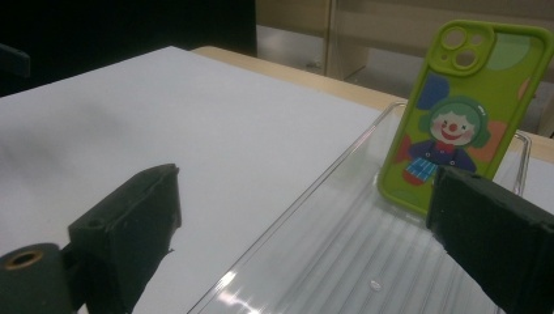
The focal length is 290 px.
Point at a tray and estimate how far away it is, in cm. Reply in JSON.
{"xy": [349, 257], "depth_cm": 22.0}
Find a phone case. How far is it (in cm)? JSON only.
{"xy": [488, 59], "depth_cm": 20.2}
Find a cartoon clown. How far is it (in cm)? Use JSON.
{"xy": [455, 122], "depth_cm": 22.0}
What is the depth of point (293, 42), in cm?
268.9
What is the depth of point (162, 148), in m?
0.341
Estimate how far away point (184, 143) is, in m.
0.350
